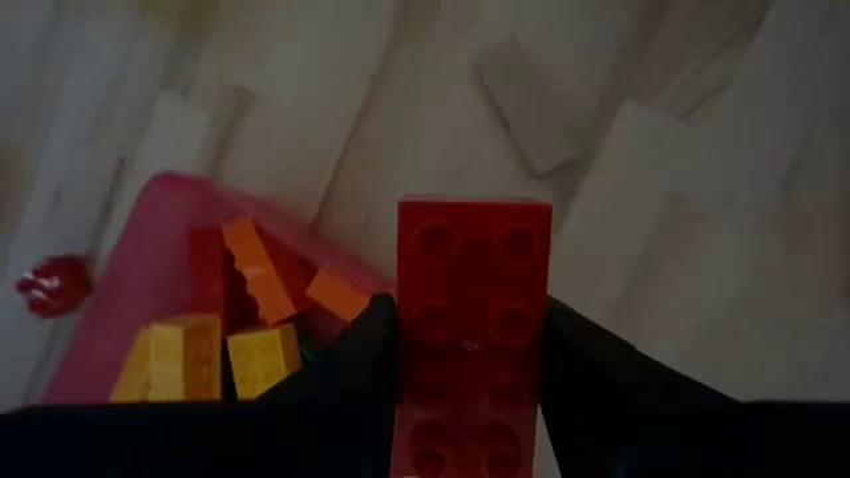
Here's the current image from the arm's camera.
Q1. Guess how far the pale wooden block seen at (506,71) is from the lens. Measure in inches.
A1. 10in

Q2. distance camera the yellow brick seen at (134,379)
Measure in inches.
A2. 10in

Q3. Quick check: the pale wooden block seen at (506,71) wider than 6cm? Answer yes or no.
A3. No

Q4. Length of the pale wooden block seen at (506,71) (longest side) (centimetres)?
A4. 8cm

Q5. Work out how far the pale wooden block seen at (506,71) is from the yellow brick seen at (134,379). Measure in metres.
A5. 0.29m

